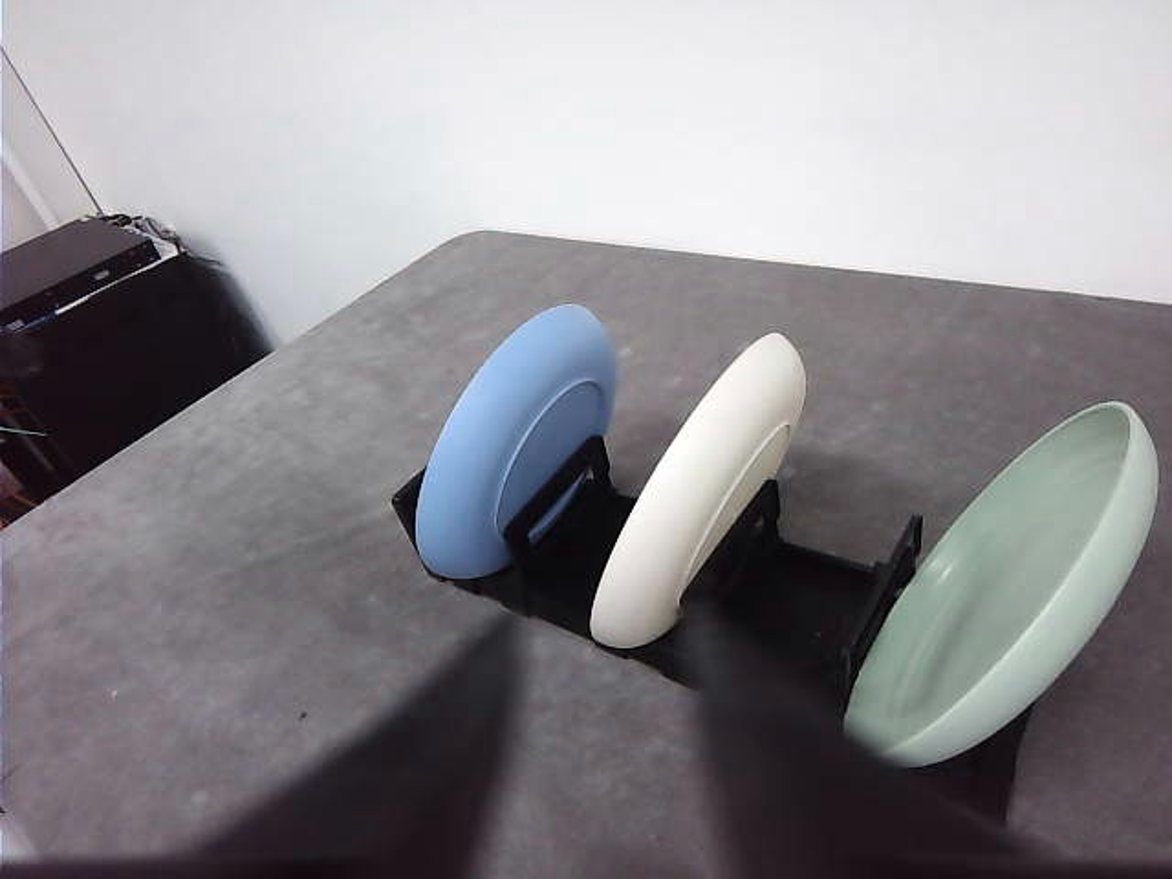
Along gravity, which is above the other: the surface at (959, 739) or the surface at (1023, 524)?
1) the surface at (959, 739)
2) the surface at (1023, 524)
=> 1)
